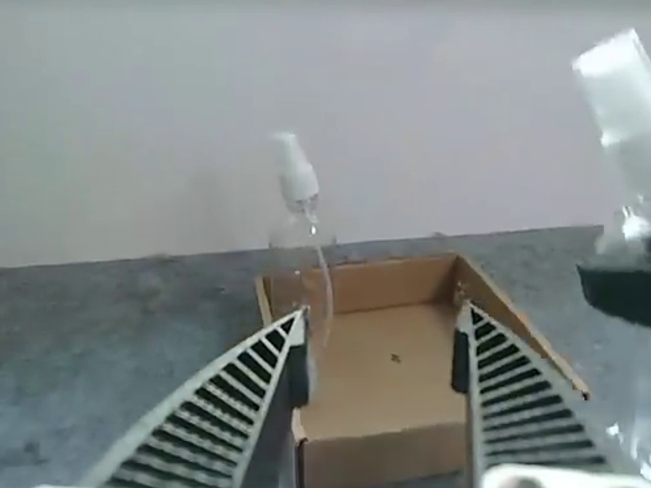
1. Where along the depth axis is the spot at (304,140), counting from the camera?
481 millimetres
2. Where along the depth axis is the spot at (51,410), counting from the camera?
342 millimetres
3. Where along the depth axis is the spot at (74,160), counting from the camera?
455 millimetres
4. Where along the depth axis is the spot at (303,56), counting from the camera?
452 millimetres
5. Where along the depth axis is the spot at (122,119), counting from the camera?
448 millimetres
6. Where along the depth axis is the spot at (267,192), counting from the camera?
495 millimetres
